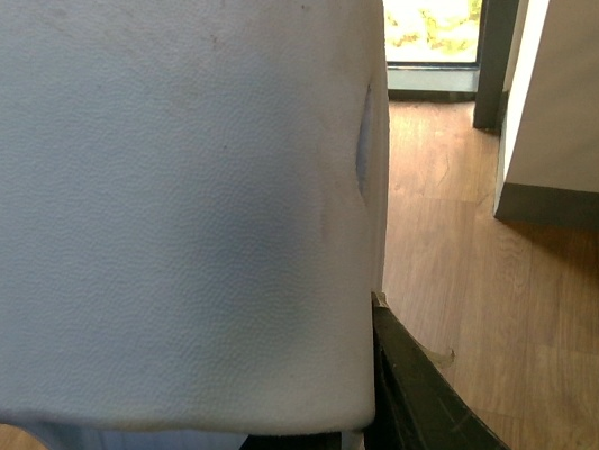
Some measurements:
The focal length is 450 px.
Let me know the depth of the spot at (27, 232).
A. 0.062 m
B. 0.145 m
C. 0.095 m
A
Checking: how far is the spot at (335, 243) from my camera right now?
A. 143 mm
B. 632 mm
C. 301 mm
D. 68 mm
D
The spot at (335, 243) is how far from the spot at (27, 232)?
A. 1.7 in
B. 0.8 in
A
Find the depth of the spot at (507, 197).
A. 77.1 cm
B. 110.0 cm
A
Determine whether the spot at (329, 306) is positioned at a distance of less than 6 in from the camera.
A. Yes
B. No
A
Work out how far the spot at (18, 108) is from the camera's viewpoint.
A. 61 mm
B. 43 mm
A
